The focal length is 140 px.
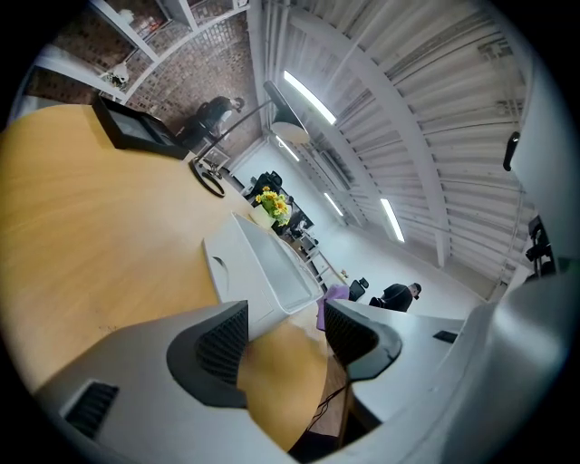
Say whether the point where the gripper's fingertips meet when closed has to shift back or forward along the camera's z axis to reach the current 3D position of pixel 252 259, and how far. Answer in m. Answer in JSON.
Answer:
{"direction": "forward", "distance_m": 0.065}

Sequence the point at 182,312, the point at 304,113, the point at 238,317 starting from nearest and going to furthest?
the point at 238,317, the point at 182,312, the point at 304,113

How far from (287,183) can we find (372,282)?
434.5cm

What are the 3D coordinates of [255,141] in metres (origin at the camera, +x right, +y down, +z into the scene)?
(-1.377, -3.467, 4.753)

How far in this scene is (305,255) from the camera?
5551 mm

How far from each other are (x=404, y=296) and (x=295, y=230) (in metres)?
4.287

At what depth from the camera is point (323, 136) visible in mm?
3175

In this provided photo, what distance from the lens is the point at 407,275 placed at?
109.01 inches

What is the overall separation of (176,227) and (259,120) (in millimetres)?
5304

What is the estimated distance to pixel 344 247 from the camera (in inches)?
203.73

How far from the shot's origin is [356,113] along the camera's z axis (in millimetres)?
1862

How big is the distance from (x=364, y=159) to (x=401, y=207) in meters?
1.480

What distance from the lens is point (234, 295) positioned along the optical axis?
16.2 centimetres

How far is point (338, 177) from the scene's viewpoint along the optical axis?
12.548 feet

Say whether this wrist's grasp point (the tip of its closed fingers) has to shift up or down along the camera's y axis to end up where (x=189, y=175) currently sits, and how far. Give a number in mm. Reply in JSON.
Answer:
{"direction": "up", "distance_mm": 238}

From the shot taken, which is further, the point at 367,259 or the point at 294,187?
the point at 294,187

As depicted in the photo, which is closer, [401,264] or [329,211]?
[401,264]

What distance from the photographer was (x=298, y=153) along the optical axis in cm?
466.0

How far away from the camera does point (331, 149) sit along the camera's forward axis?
3385 mm

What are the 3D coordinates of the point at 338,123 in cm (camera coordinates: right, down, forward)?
(103.6, -228.8, 242.1)

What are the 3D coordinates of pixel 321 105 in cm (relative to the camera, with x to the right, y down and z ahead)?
(47.3, -190.1, 163.6)

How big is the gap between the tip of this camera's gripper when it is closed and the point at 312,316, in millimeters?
376

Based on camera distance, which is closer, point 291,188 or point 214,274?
point 214,274

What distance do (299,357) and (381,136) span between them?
2.959 meters

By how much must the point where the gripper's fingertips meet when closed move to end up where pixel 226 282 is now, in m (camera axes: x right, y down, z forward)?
(-0.099, 0.021, 0.068)

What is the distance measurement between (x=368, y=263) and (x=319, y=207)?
2676 millimetres

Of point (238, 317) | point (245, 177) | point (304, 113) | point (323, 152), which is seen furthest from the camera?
point (245, 177)
